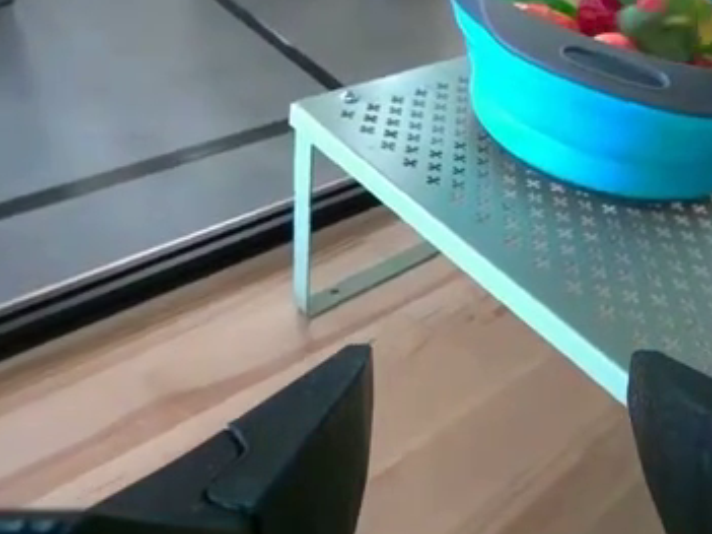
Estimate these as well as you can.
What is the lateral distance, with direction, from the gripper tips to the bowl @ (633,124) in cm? Right: 6.1 cm.
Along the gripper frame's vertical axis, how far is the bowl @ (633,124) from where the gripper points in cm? Up: 2.3 cm.
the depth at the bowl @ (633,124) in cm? 24.1 cm.
